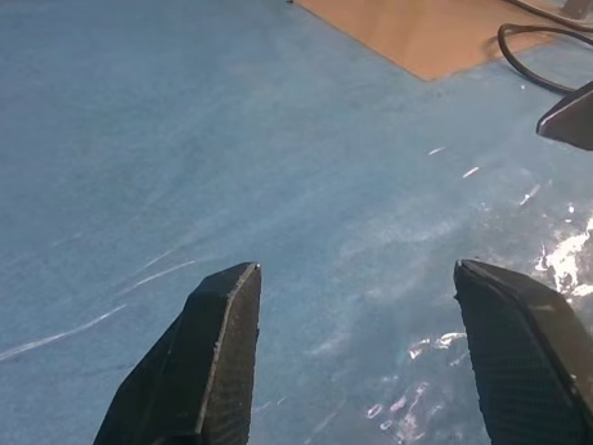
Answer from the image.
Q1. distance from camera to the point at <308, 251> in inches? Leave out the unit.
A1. 8.8

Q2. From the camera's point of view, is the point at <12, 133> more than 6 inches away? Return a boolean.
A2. True

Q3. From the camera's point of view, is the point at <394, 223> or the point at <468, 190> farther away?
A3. point at <468, 190>

